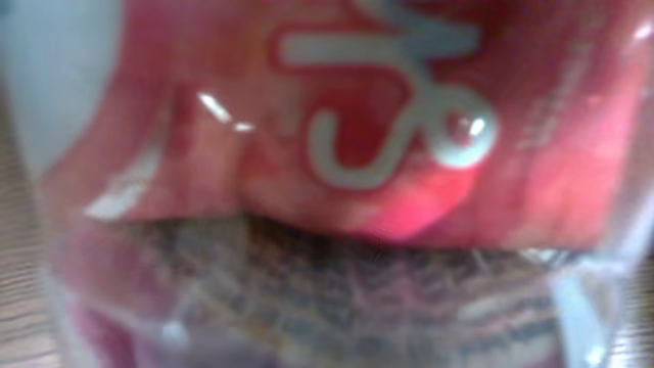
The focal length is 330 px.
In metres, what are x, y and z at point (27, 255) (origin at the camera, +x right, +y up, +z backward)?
(-0.107, -0.026, -0.119)

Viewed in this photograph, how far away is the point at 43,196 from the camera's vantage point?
11.5cm

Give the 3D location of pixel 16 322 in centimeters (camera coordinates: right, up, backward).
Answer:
(-12.0, -5.4, -12.8)

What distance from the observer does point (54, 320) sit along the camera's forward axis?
0.126 meters

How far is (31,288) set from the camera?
0.123 metres

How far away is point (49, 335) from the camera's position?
12.9 centimetres

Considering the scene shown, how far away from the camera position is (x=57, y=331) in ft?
0.417

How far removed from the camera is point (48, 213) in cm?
11.6

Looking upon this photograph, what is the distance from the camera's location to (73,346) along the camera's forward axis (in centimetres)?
12.3

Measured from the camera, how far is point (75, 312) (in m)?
0.119

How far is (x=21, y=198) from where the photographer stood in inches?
4.41
